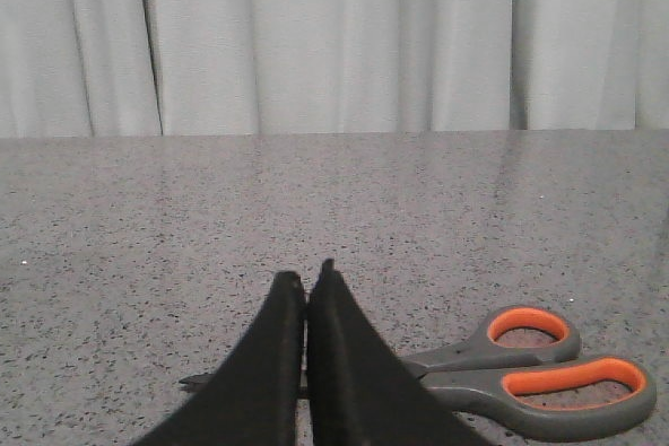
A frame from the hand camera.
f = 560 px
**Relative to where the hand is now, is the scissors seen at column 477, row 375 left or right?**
right

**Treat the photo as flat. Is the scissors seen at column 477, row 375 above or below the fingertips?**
The scissors seen at column 477, row 375 appears below the fingertips in the photo.

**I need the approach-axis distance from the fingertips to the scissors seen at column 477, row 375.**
Still 3.7 in.

